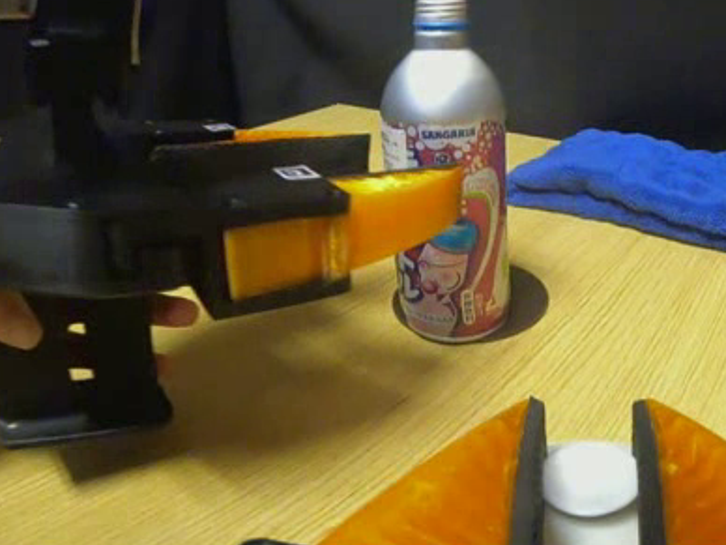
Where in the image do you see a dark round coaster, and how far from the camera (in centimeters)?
(519, 308), 35.0 centimeters

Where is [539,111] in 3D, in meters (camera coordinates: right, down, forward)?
(0.195, -0.205, 0.624)

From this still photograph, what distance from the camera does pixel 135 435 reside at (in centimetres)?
28.4

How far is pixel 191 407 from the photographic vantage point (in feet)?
0.995

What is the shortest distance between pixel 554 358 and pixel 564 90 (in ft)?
1.360

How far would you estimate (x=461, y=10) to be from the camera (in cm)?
24.5

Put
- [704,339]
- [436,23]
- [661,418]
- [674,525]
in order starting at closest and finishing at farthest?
[674,525] < [661,418] < [436,23] < [704,339]

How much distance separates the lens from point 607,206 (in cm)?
44.1

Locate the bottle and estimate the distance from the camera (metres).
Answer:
(442,135), 0.257 metres

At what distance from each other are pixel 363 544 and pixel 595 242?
0.362m

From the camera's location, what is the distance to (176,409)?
303 mm

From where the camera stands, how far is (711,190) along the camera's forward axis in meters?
0.403

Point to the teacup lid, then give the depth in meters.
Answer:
(590,482), 0.118 meters

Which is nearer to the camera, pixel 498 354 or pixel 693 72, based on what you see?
pixel 498 354

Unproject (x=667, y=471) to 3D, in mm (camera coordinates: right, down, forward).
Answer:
(59, 52, 110)

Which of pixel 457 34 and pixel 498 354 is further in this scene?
pixel 498 354

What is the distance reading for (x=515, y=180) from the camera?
1.643ft

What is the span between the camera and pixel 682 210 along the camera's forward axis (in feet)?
1.282

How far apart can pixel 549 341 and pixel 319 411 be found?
0.130 metres

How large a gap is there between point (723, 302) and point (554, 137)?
0.373 metres
